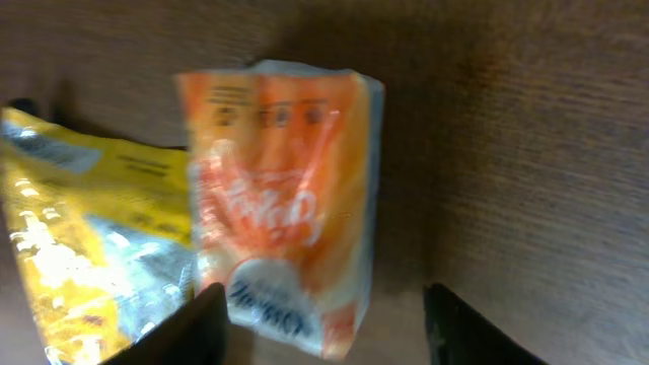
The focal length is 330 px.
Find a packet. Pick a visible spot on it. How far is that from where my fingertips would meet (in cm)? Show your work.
Where the fingertips would meet: pixel (320, 302), depth ≈ 9.5 cm
Packet: pixel (285, 116), depth ≈ 7.6 cm
Forward = object depth − fingertip depth = 7.6 − 9.5 = -1.9 cm
Right of the fingertips ≈ -0.8 cm
Down from the fingertips ≈ -5.0 cm
Total distance = √(forward² + right² + down²) = √((-1.9)² + (-0.8)² + (-5.0)²) = 5.4 cm
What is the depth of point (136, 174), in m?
0.126
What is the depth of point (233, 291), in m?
0.098
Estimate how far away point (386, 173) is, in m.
0.099
